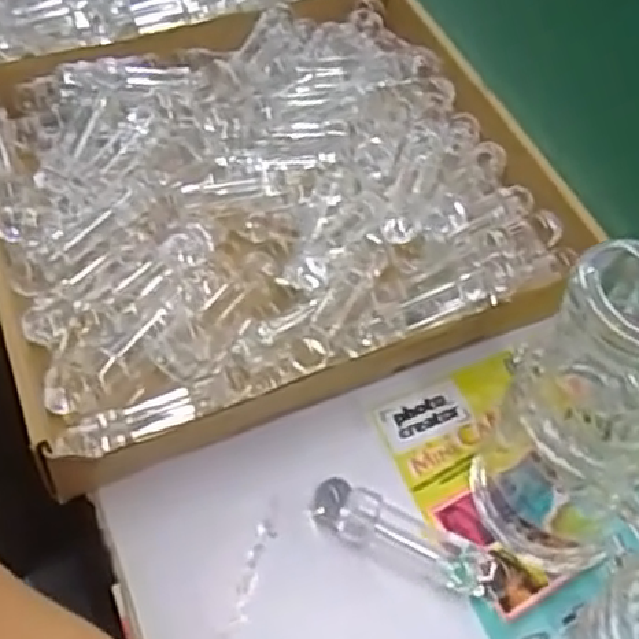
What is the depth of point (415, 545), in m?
0.42
